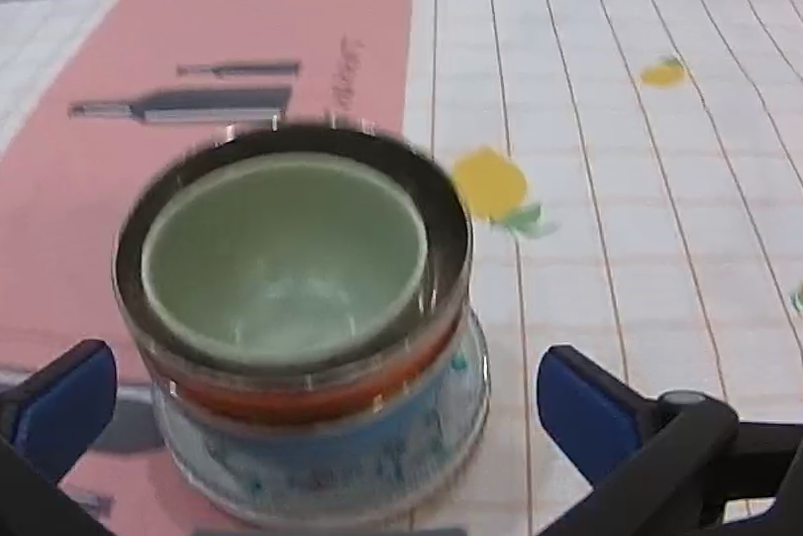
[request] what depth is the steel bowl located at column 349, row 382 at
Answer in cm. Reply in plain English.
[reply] Looking through the camera, the steel bowl located at column 349, row 382 is about 22.3 centimeters away.
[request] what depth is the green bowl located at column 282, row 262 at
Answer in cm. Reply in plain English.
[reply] Looking through the camera, the green bowl located at column 282, row 262 is about 28.8 centimeters away.
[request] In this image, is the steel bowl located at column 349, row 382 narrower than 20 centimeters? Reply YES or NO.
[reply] YES.
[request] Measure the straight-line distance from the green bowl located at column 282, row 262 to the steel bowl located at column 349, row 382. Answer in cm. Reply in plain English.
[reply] The estimated distance from the steel bowl located at column 349, row 382 to the green bowl located at column 282, row 262 is 7.6 centimeters.
